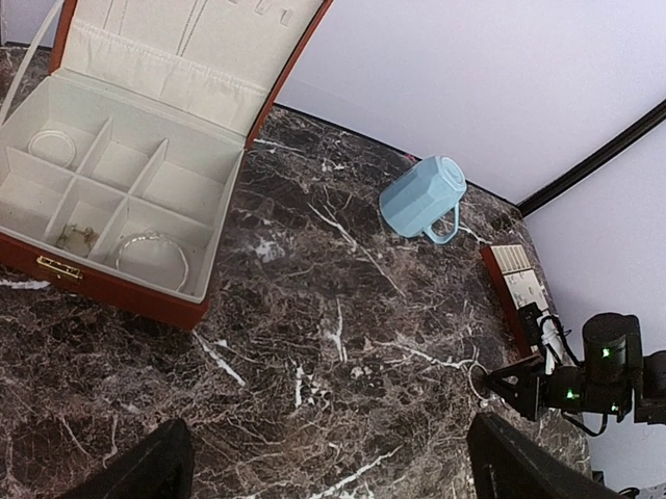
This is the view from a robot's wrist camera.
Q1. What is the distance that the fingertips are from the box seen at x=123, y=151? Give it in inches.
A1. 13.8in

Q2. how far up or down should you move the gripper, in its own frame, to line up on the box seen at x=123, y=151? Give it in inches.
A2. 2.0in up

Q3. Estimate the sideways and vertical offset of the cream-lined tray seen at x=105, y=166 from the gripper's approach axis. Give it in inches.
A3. 8.7in left, then 1.6in up

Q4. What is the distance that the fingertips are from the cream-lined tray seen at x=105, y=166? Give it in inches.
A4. 13.2in

